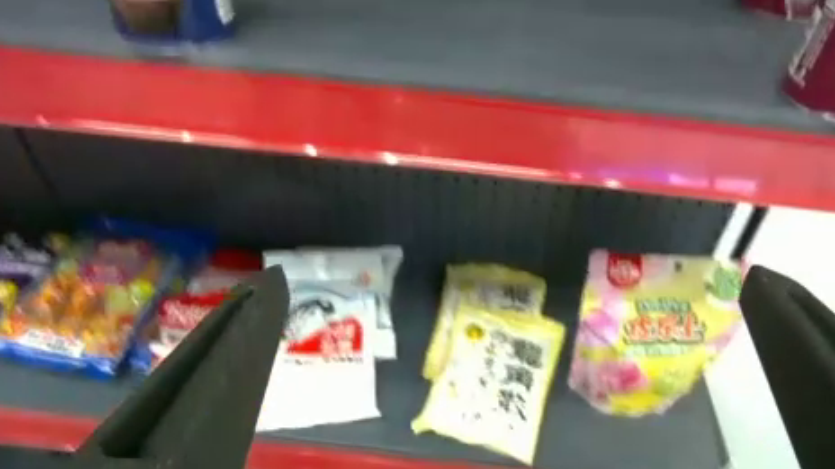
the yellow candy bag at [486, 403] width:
117 mm
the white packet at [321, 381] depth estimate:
666 mm
